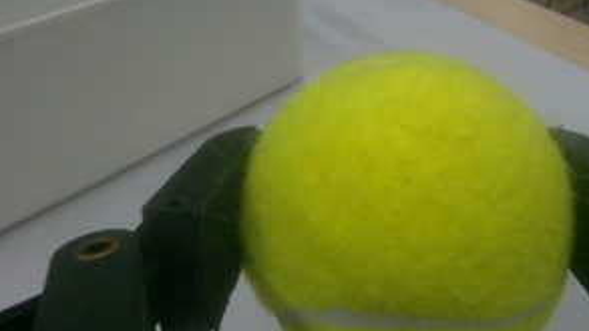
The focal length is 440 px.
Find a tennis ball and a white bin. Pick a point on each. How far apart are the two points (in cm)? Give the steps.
Tennis ball: pixel (409, 209), depth ≈ 6.0 cm
White bin: pixel (119, 29), depth ≈ 19.5 cm
Offset across the image ≈ 12.6 cm
Depth offset = 19.5 - 6.0 = 13.5 cm
Straight-line distance = √(offset across the image² + depth offset²) = √(12.6² + 13.5²) = 18.5 cm
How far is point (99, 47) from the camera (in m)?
0.193
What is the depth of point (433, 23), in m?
0.356
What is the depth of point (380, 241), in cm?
6.0
